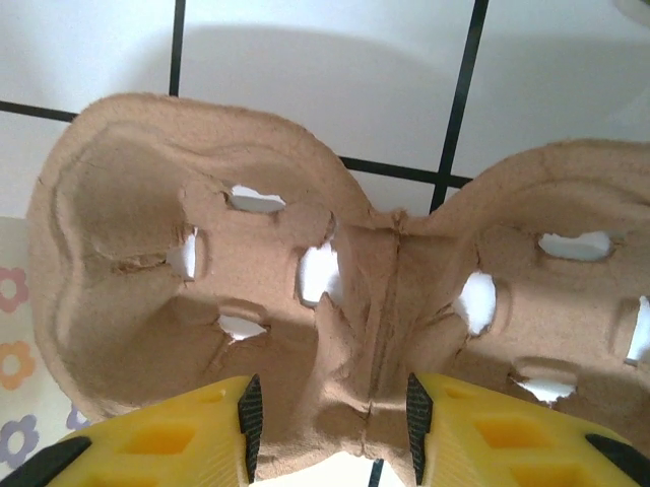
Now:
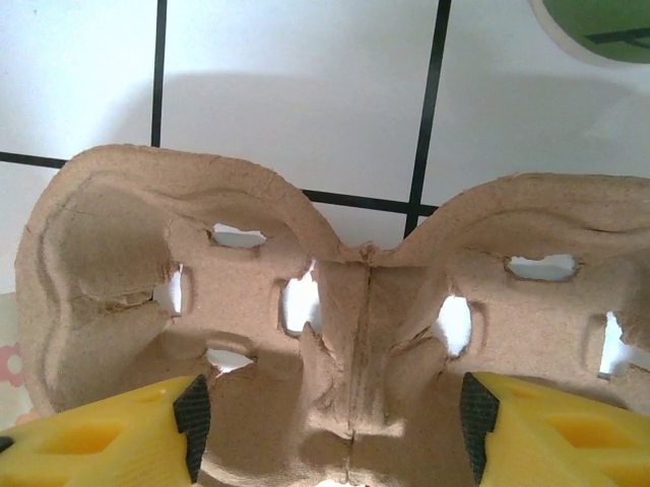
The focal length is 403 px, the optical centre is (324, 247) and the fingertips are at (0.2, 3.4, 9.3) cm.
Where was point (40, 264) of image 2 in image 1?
[52, 218]
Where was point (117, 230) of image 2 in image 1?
[132, 188]
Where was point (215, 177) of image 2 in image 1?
[241, 131]
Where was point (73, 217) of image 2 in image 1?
[88, 171]
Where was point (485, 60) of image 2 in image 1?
[532, 22]
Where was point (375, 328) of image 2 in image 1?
[404, 298]
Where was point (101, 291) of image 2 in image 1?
[114, 250]
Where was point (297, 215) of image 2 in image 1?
[326, 176]
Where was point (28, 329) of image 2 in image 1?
[40, 284]
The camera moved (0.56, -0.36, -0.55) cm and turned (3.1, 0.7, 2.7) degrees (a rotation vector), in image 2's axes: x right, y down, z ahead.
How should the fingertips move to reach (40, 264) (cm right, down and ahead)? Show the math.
In image 1: (52, 218)
Lens distortion: small, but the shift is too small to rely on once the turn is undone
Depth ≈ 11.9 cm
Right of the camera = (x − centre x) × depth ÷ focal length = (40 − 324) × 11.9 ÷ 403 = -8.4 cm
Down from the camera = (y − centre y) × depth ÷ focal length = (264 − 247) × 11.9 ÷ 403 = 0.5 cm
From the fingertips = (right, down, depth) − fingertips = (-8.4, 0.5, 11.9) − (0.2, 3.4, 9.3) = (-8.6, -2.9, 2.6) cm
Would closing now pinch that exact spot? no
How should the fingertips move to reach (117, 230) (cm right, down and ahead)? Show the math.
In image 1: (132, 188)
Lens distortion: small
Corrected for the turn = (132, 188) rotated by (-3.1, -0.7, -2.7) degrees = (125, 219)
Disparity in y = 219 − 230 = -11 px
Pixels from centre = 219 − 247 = -28 px
Depth = (focal length × move down − pixels from centre × move ahead) ÷ disparity = (403 × (-0.36) − (-28) × (-0.55)) ÷ (-11) = (-145.08 − 15.4) ÷ (-11) = -160.48 ÷ (-11) = 14.6 cm
Right of the camera = (x − centre x) × depth ÷ focal length = (117 − 324) × 14.6 ÷ 403 = -7.5 cm
Down from the camera = (y − centre y) × depth ÷ focal length = (230 − 247) × 14.6 ÷ 403 = -0.6 cm
From the fingertips = (right, down, depth) − fingertips = (-7.5, -0.6, 14.6) − (0.2, 3.4, 9.3) = (-7.7, -4.0, 5.3) cm
Would closing now pinch that exact spot? no
